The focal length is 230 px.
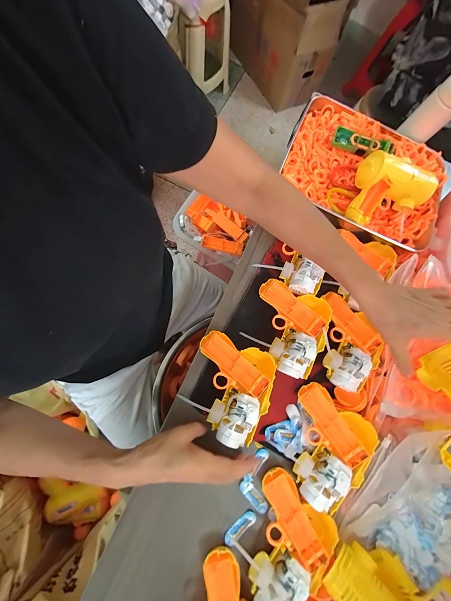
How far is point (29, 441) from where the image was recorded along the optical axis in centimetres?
26.9

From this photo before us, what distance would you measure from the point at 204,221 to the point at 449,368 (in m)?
0.609

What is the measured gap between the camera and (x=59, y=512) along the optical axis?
56.3cm

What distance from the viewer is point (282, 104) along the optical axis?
1309 millimetres

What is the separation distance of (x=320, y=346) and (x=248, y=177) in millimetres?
267

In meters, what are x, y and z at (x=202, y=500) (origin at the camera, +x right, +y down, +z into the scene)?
(-0.034, 0.301, 0.348)

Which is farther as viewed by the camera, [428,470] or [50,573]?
[50,573]

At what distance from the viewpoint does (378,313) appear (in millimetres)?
287

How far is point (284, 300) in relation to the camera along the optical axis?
388 millimetres

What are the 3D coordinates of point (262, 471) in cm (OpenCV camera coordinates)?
(5.6, 25.7, 34.6)

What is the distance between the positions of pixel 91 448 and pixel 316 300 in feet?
1.237

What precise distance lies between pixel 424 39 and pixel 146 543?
4.340 ft

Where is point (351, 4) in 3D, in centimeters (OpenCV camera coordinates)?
(57.6, -135.7, 104.2)

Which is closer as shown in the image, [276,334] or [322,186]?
[276,334]

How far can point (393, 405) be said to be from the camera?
13.64 inches

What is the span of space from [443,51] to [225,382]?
1047 millimetres

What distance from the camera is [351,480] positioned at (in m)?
0.318

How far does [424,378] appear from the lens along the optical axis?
0.327m

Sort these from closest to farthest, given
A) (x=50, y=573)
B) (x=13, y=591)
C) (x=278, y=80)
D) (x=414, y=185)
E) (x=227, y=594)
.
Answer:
(x=227, y=594), (x=414, y=185), (x=13, y=591), (x=50, y=573), (x=278, y=80)

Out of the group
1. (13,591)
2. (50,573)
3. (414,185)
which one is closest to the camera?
(414,185)

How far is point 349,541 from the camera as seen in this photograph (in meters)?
0.324

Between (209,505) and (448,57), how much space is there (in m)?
1.208
